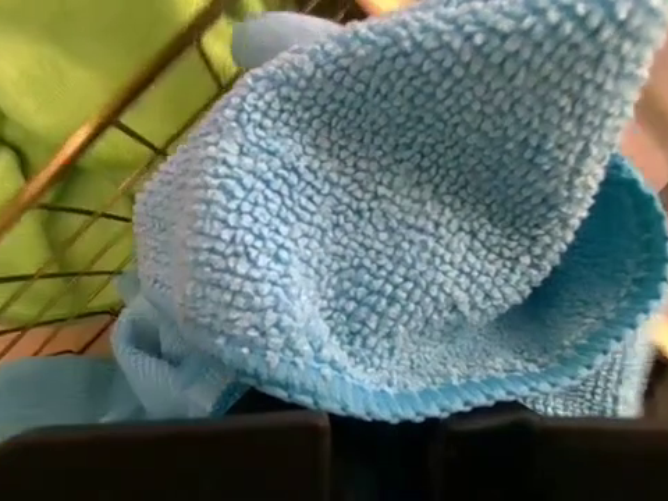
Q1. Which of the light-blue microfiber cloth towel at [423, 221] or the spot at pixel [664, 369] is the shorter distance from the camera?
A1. the light-blue microfiber cloth towel at [423, 221]

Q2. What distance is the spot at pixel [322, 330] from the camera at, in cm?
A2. 7.5cm

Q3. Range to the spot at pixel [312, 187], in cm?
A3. 7.6cm

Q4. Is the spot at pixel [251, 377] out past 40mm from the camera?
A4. yes

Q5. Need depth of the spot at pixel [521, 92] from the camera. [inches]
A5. 2.8in

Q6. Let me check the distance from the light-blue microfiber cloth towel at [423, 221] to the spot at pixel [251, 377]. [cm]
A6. 3.9cm

